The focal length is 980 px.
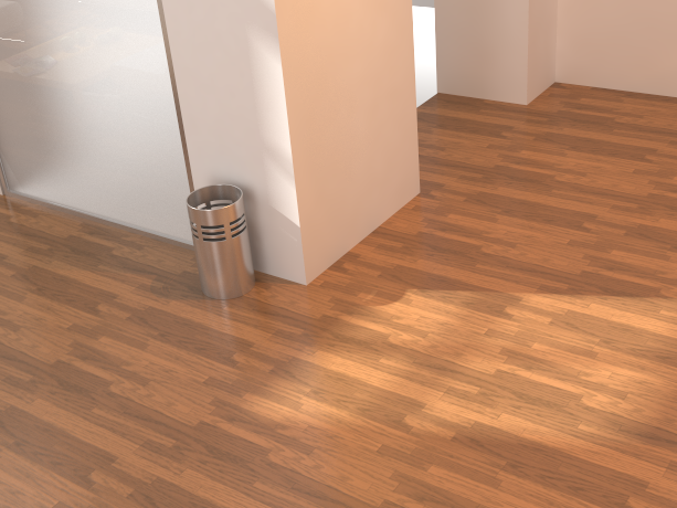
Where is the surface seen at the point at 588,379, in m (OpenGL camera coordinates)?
(0.91, -0.46, -3.65)

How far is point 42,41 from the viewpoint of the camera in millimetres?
4665

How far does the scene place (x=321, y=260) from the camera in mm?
4429

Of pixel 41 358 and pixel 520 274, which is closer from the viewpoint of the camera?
pixel 41 358

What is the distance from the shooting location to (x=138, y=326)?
13.7 ft

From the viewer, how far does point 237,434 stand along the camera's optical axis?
3.52 metres

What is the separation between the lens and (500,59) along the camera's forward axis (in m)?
5.89

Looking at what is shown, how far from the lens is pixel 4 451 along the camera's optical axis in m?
3.53

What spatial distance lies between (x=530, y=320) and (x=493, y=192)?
3.77 ft

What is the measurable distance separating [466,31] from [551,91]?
2.12 ft

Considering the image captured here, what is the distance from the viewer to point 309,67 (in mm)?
4021

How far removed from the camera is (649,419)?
3.44 meters

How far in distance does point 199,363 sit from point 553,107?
117 inches

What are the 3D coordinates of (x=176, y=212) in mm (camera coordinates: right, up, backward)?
(-784, 200, -4689)

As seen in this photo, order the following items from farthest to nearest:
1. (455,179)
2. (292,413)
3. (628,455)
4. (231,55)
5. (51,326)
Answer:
(455,179), (51,326), (231,55), (292,413), (628,455)

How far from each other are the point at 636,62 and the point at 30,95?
11.3 ft

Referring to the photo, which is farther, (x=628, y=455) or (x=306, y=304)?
(x=306, y=304)

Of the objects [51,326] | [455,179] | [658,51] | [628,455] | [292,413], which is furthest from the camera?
[658,51]

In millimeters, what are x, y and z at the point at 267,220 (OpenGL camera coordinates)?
(-313, 149, -4318)

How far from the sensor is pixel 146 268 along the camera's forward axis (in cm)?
462

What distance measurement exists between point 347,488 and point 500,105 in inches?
131

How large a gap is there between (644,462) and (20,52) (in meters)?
3.44

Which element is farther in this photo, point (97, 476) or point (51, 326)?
point (51, 326)
